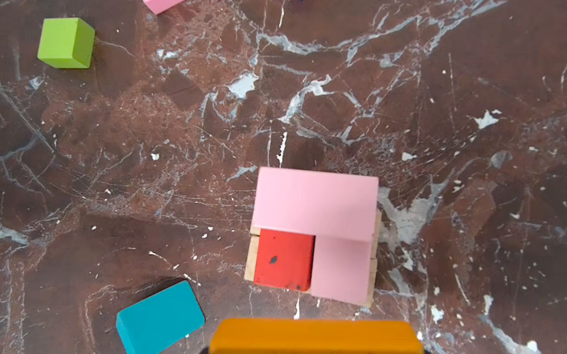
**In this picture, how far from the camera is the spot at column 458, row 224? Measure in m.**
0.170 metres.

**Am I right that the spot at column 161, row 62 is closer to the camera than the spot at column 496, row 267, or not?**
No.

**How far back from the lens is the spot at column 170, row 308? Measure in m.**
0.196 metres.

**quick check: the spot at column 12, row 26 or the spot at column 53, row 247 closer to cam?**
The spot at column 53, row 247.

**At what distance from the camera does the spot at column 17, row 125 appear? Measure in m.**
0.263 metres.

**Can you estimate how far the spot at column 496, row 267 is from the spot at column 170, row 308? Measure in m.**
0.195 metres.

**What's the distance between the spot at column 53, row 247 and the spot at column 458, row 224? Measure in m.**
0.278 metres.

